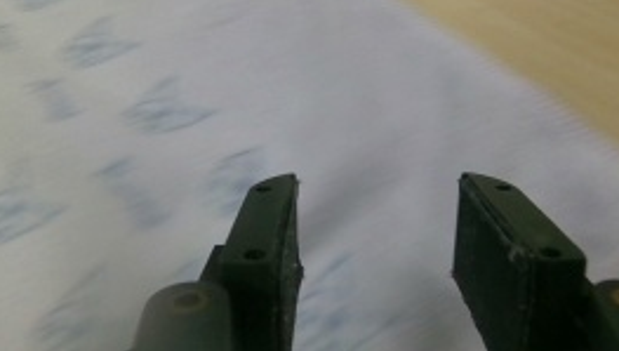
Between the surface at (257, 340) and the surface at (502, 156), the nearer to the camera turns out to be the surface at (257, 340).
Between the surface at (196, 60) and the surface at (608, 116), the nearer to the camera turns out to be the surface at (608, 116).
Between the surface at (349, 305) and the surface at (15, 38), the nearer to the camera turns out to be the surface at (349, 305).
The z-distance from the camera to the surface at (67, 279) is 6.0 inches.
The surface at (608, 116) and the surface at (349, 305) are 4.1 inches apart.
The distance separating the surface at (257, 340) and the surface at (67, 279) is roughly 4.0 inches.
